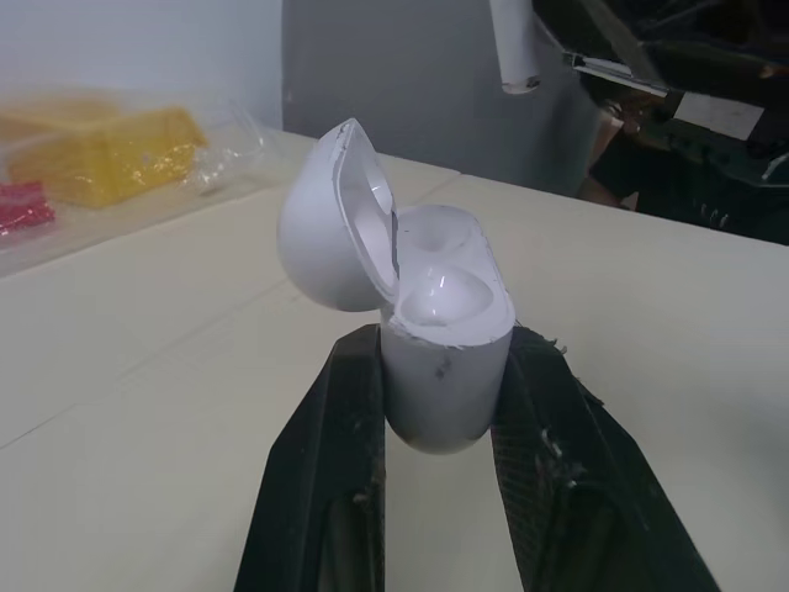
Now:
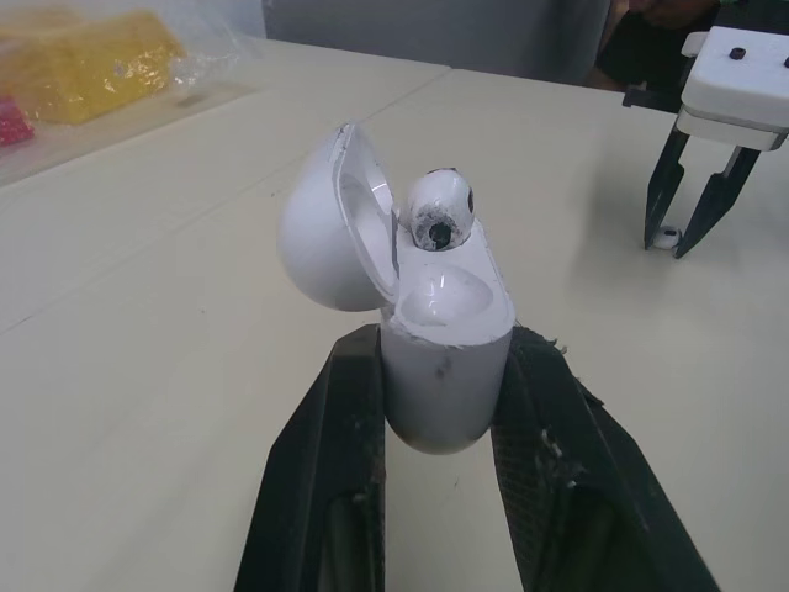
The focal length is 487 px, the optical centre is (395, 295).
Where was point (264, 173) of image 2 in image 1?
[284, 274]
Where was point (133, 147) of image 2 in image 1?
[154, 237]
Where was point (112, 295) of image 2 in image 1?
[128, 404]
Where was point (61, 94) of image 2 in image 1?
[89, 182]
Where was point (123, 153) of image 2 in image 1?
[144, 243]
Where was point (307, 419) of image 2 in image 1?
on the gripper
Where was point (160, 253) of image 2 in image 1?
[179, 358]
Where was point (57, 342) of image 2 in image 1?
[67, 458]
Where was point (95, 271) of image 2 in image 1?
[111, 376]
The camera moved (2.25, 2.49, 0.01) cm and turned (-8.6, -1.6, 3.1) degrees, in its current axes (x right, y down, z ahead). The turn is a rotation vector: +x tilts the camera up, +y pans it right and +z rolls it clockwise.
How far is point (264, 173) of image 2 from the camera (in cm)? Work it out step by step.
Match in image 1: (284, 274)
Lens distortion: small
Corrected for the turn = (284, 274) rotated by (8.6, 1.6, -3.1) degrees = (294, 206)
Parallax in y = 206 - 173 = 33 px
Pixels from centre = 206 - 295 = -89 px
Depth = (focal length · move down - pixels from centre · move ahead) / parallax = (487 · 2.49 - (-89) · 0.01) / 33 = (1212.63 - (-0.89)) / 33 = 1213.52 / 33 = 36.8 cm
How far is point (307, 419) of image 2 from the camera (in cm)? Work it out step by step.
Match in image 1: it moves with the camera, so can't triangulate
Depth by eye ≈ 6.6 cm
